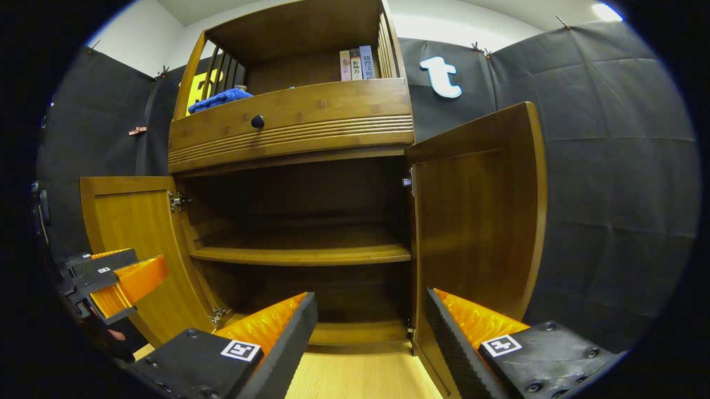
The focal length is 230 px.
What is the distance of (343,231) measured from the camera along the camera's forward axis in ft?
2.140

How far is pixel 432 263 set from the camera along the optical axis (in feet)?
1.070

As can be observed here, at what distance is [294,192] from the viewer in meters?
0.811

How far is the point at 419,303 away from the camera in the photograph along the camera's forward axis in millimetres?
403

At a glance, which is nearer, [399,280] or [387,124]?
[387,124]

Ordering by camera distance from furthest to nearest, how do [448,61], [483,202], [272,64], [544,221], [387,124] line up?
1. [448,61]
2. [272,64]
3. [387,124]
4. [483,202]
5. [544,221]

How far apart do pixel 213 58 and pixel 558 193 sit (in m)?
1.445

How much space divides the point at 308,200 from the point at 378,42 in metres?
0.715

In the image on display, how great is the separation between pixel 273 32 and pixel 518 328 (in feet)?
3.033

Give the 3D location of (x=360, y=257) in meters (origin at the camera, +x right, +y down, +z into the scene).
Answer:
(0.011, 0.131, 0.431)

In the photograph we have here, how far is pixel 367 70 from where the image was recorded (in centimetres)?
58.1

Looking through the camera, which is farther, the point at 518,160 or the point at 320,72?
the point at 320,72

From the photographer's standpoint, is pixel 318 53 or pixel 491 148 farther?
pixel 318 53

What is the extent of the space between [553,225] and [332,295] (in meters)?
0.974

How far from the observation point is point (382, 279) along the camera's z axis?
83.4 cm

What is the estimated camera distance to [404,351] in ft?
1.636

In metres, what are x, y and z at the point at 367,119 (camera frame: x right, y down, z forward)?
(0.021, -0.165, 0.383)

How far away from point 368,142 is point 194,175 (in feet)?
1.308

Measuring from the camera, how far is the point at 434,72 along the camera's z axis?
2.922 ft

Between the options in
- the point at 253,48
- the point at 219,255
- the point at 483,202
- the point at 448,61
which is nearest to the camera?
the point at 483,202

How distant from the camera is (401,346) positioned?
52.4 cm

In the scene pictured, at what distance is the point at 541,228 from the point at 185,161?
0.600 m

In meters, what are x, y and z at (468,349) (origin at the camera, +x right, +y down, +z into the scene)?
(0.048, 0.074, 0.067)
